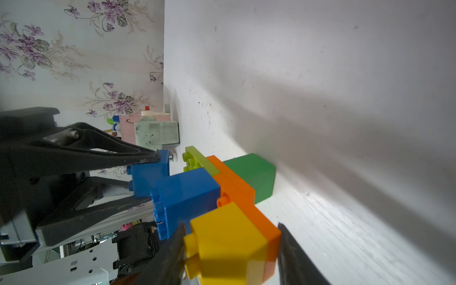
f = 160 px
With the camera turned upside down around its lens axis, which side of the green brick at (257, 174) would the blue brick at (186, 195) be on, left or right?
right
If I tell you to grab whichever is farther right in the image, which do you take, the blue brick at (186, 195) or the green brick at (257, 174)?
the green brick
